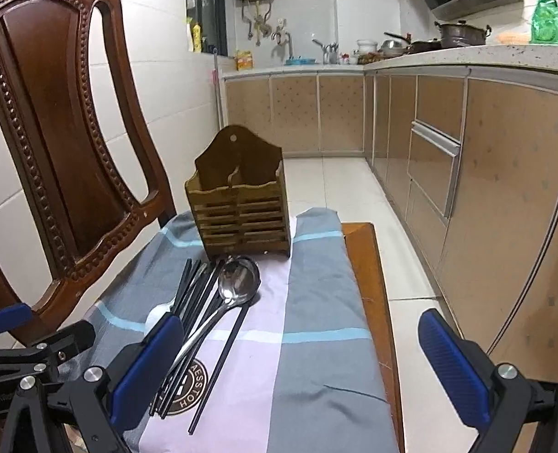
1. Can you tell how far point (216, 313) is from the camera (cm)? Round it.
34 cm
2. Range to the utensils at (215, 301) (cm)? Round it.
37 cm
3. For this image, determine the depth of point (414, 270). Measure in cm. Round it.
100 cm
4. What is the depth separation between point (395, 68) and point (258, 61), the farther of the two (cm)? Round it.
126 cm
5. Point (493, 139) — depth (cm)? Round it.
48 cm
